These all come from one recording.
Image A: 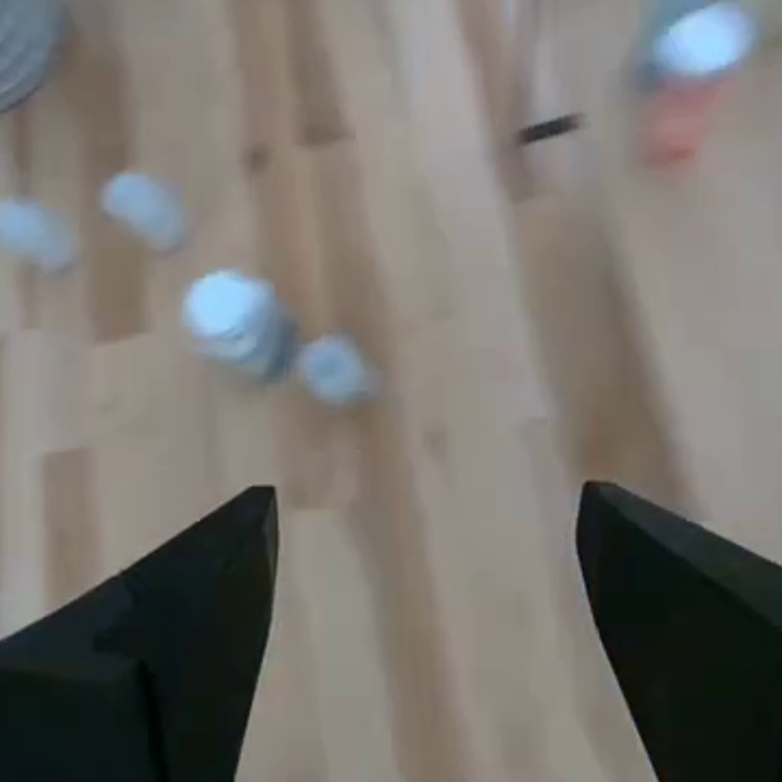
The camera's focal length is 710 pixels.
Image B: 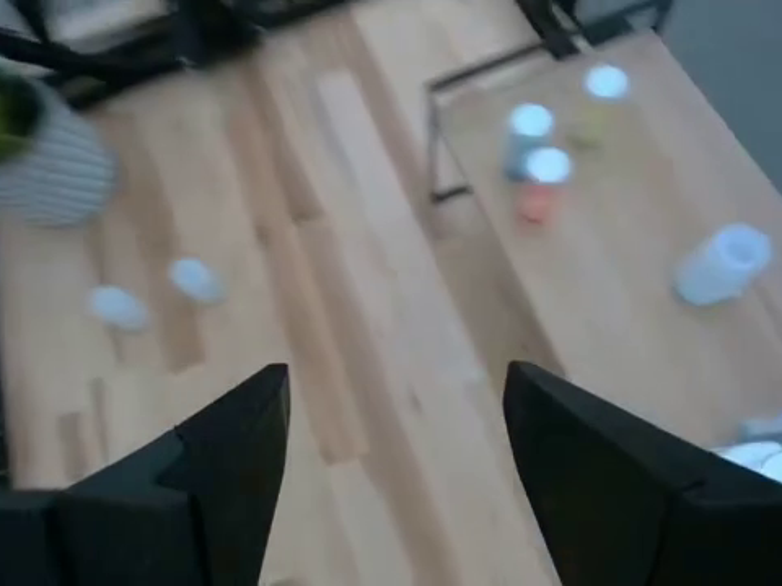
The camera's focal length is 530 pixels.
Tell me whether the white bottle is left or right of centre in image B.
Right

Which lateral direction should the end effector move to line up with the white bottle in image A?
Left

